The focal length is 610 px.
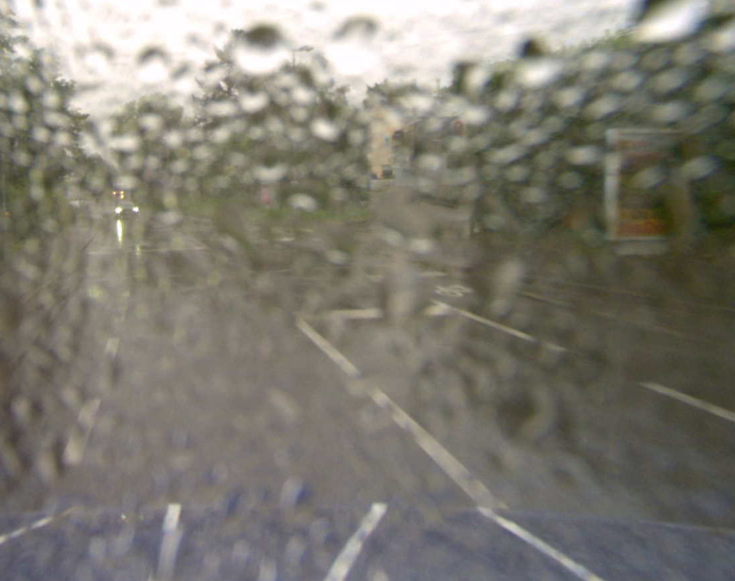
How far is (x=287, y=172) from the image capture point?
34427mm

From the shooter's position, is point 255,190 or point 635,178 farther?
point 255,190

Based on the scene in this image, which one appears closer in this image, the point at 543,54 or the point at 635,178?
the point at 635,178

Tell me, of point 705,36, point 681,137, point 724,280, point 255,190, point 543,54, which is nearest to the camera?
point 724,280

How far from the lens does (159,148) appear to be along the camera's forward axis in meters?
72.1

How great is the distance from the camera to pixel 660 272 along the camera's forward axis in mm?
10708

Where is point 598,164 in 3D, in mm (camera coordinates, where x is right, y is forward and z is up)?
(4112, 13331, 2511)

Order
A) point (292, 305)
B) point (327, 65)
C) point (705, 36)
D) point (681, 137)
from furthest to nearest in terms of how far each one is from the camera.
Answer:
point (327, 65) > point (681, 137) > point (705, 36) > point (292, 305)

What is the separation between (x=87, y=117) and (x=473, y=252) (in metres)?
41.3

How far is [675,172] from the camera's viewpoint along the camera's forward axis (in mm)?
11938

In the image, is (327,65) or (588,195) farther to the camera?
(327,65)

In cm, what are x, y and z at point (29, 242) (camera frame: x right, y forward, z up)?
(-1110, 1794, 140)

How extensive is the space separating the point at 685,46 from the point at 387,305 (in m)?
6.80

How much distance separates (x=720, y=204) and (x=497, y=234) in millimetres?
5325

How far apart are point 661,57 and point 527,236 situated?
488 cm

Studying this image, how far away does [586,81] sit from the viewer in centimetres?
1337

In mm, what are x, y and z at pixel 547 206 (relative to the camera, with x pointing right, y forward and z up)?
(3625, 15076, 1933)

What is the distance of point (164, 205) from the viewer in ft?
225

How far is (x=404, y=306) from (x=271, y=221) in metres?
20.7

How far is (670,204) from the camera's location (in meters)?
12.1

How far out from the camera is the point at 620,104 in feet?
41.8

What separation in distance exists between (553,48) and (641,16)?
1936mm

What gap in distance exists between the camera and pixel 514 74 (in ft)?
48.8
